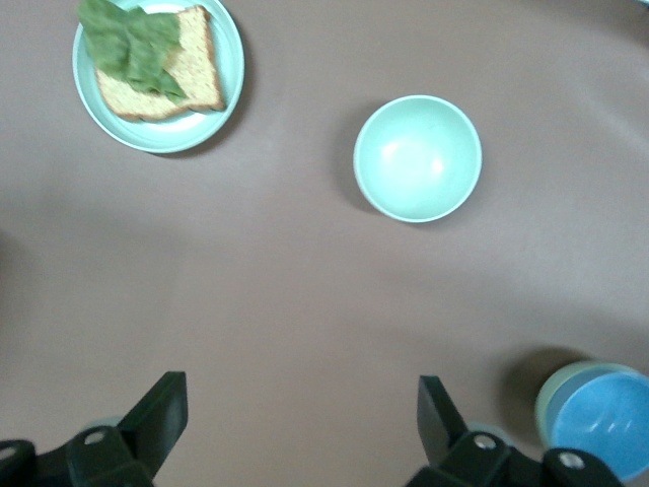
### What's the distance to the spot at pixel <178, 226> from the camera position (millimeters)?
Depth: 494mm.

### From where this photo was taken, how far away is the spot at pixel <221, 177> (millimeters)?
It's roughly 486mm from the lens.

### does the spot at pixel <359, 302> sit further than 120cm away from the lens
no

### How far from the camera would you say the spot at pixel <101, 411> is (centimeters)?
Approximately 52.0cm.

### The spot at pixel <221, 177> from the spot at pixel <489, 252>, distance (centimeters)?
Just about 34.3cm.

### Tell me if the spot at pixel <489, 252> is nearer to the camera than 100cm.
yes

